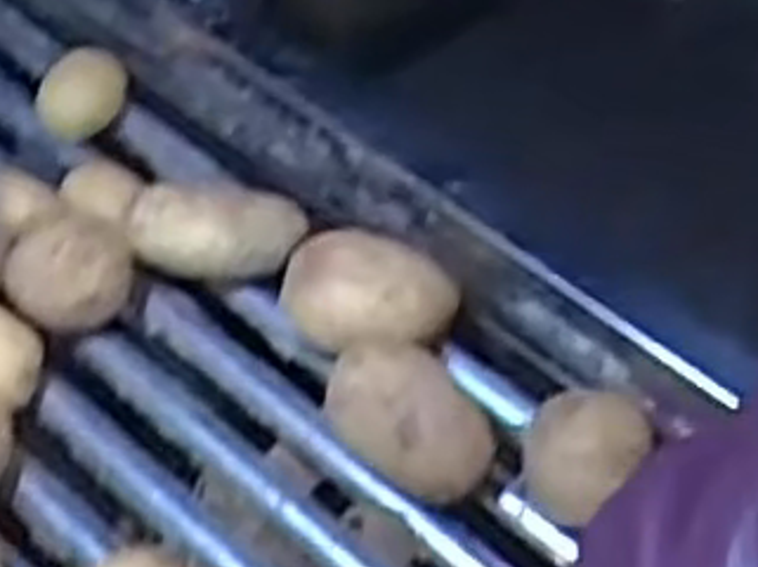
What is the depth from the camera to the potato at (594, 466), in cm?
55.8
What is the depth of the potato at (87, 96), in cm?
69.7
